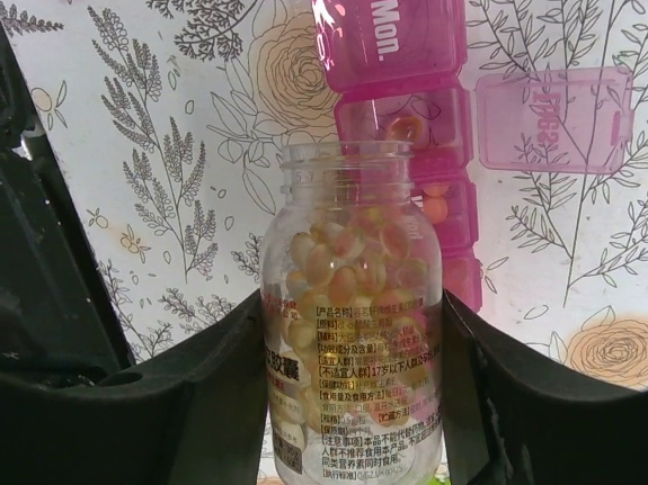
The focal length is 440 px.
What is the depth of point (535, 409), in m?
0.062
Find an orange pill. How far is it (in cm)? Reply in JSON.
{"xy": [400, 131], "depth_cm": 13.3}
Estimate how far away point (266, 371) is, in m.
0.122
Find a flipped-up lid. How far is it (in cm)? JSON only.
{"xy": [547, 117], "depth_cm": 14.5}
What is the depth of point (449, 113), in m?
0.129
